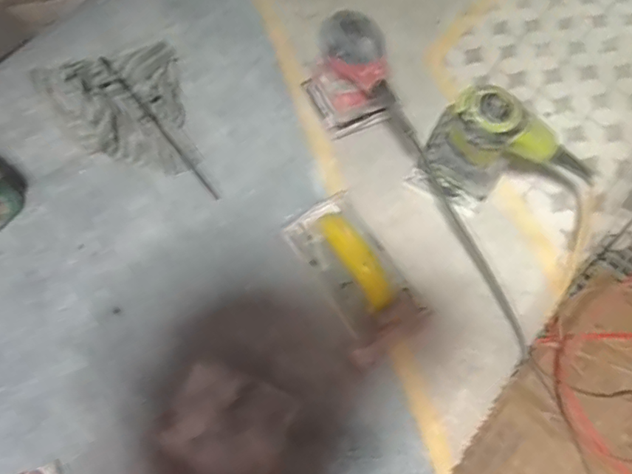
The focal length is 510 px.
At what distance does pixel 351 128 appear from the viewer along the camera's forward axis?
0.680 m

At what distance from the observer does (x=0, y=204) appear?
652mm

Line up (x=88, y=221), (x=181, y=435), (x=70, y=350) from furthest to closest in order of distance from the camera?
(x=88, y=221)
(x=70, y=350)
(x=181, y=435)

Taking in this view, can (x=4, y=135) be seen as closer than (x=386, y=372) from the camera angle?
No

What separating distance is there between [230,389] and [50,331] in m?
0.224

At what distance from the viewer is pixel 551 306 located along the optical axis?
1.971 feet

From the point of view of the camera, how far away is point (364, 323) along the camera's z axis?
0.561 meters

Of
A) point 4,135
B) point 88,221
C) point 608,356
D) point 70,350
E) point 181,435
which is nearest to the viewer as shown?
point 181,435

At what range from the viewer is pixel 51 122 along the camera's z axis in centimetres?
73.5

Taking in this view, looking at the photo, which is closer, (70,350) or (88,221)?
(70,350)

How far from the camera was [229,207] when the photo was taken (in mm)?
663

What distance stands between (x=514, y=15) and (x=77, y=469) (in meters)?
0.819

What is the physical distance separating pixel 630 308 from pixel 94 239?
4.156 ft

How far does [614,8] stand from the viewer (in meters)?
0.751

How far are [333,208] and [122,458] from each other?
0.350 metres

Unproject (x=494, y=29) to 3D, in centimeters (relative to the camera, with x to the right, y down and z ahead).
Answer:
(26.8, -31.1, 75.3)

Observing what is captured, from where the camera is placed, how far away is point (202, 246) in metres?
0.638

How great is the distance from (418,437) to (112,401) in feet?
1.073

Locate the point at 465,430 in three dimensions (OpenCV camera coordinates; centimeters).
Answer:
(15.8, 20.4, 53.3)

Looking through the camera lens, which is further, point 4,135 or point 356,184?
point 4,135

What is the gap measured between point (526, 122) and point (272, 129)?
0.336 meters

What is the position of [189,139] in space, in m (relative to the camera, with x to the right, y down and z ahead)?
(-0.166, -0.128, 0.693)

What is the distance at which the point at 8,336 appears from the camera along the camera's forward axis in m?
0.603
